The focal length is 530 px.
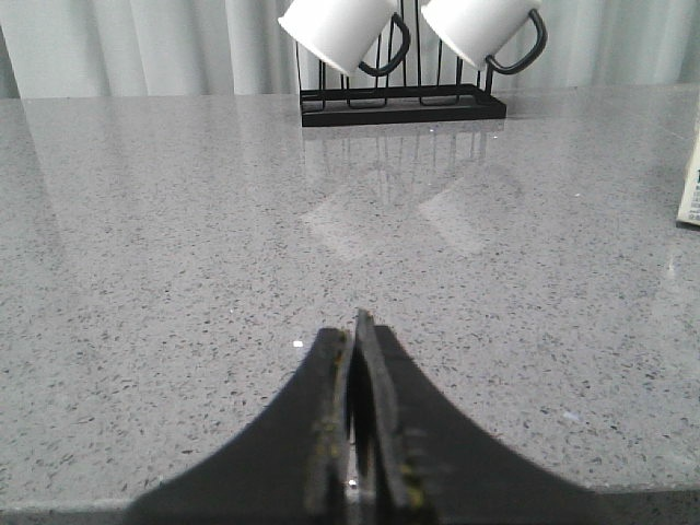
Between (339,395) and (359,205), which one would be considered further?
(359,205)

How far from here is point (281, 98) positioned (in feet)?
2.380

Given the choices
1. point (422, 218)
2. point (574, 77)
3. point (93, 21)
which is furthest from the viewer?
point (574, 77)

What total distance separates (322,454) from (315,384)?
2.3 cm

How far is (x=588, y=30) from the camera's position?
0.735 metres

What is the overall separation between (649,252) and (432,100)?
17.04 inches

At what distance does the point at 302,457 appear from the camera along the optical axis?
0.220ft

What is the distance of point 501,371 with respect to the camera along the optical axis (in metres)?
0.223

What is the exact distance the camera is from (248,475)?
6.3 centimetres

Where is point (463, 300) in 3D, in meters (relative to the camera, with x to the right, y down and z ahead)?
(0.057, 0.031, 0.271)

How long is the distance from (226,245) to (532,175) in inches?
9.86

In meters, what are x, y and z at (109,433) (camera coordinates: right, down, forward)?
(-0.088, 0.071, 0.197)

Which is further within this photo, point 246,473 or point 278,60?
point 278,60

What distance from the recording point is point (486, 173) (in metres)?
0.441

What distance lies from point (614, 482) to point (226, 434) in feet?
0.430

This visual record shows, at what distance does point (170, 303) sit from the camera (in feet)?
0.899

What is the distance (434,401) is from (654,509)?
0.440ft

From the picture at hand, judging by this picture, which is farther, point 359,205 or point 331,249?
point 359,205

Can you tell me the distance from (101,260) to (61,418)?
0.130 meters

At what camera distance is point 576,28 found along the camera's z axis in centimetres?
73.3

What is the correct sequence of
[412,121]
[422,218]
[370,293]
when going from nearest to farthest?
[370,293] → [422,218] → [412,121]

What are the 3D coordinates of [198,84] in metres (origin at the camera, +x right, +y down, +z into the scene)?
(-0.211, -0.213, 0.747)

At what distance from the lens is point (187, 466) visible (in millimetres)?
183
